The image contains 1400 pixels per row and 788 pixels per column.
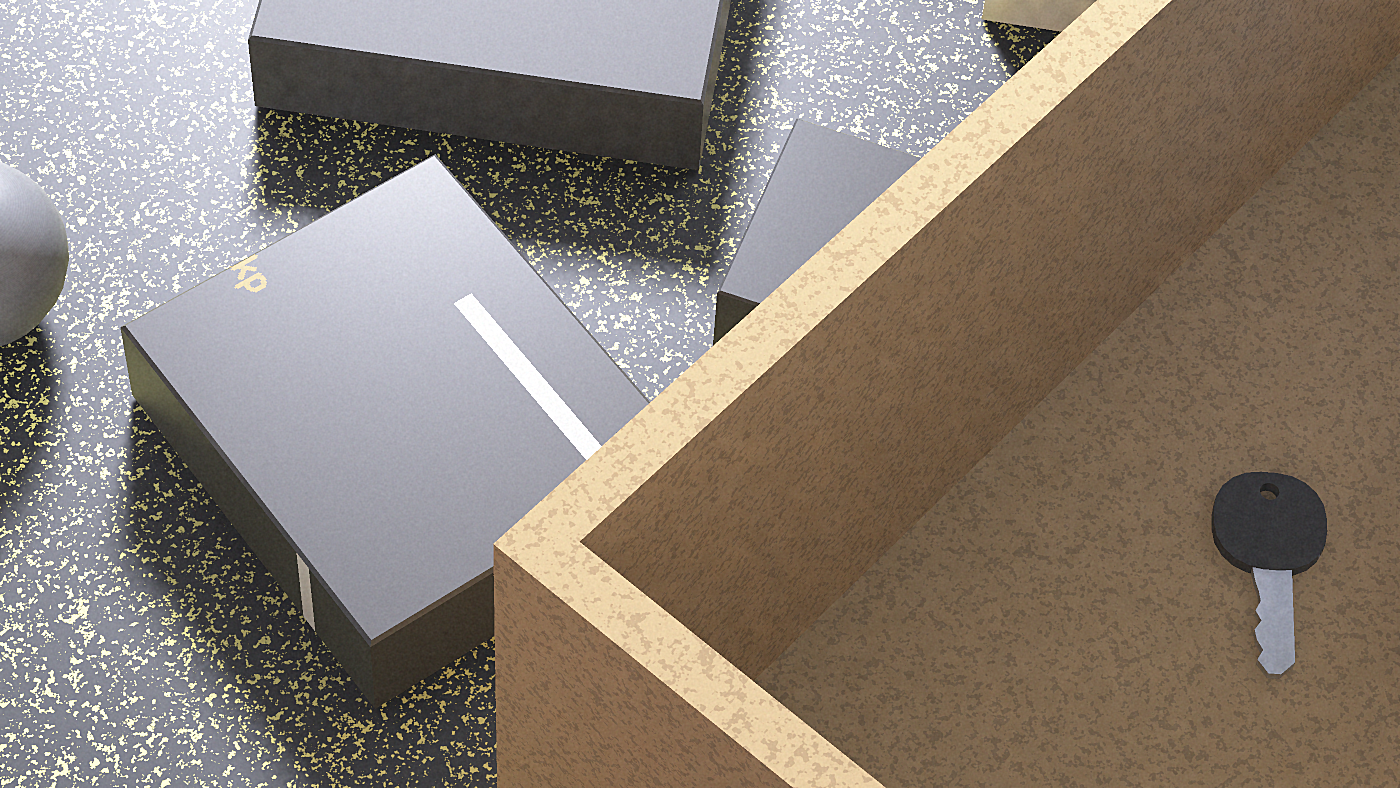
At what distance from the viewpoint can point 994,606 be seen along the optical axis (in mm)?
689

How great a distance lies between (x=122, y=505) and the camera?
0.697m

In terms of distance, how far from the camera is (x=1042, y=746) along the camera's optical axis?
2.205 feet

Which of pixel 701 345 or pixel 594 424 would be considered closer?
pixel 594 424

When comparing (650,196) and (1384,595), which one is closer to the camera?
(1384,595)

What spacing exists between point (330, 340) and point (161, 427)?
0.140 feet

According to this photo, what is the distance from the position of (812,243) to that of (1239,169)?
0.330 ft

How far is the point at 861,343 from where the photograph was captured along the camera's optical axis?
1.991 feet

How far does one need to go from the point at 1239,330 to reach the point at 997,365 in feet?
0.251

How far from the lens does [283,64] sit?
29.16 inches

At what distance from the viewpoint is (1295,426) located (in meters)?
0.717

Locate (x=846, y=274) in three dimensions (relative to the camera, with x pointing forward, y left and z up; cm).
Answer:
(58.9, -2.5, 2.1)

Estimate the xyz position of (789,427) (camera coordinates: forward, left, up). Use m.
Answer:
(0.604, -0.016, -0.006)

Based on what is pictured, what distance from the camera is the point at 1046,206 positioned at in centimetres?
64.2

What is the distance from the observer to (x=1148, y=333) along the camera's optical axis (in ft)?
2.389

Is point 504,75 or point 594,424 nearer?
point 594,424

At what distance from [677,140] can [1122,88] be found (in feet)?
0.446

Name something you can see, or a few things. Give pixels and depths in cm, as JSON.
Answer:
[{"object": "box", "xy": [381, 414], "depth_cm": 68.1}]
